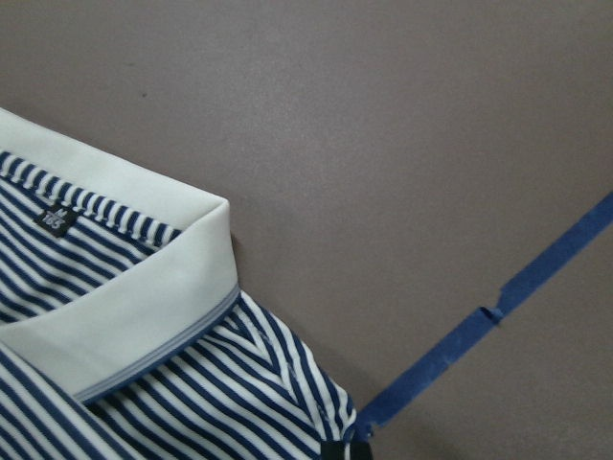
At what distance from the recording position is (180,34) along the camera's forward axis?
23.9 centimetres

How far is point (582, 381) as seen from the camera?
17.4 cm

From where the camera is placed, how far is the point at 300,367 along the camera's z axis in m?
0.174

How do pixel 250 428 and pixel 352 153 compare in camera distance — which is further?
pixel 352 153

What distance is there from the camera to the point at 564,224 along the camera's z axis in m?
0.195

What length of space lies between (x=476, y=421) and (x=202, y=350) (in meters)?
0.111

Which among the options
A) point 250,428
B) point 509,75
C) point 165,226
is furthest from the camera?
point 509,75

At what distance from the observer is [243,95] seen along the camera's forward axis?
0.225 meters

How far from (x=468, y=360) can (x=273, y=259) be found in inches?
3.60

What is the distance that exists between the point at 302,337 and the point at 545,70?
0.584 feet

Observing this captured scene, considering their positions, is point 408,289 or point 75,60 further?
point 75,60

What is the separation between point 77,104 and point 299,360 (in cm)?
17.2

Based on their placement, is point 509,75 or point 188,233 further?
point 509,75

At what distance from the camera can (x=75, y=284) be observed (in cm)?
19.3

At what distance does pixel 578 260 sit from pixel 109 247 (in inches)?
8.01

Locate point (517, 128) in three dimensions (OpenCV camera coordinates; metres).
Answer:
(0.100, -0.048, 0.212)

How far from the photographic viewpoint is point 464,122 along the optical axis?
21.4 cm

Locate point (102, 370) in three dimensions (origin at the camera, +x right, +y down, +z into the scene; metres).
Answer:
(-0.082, 0.056, 0.176)

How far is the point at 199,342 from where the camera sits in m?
0.181

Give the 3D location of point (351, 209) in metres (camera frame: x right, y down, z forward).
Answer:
(0.020, -0.009, 0.203)

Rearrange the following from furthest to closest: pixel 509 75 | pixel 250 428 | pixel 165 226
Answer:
pixel 509 75, pixel 165 226, pixel 250 428

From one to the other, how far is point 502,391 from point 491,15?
188mm

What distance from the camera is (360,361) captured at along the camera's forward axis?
0.594 feet
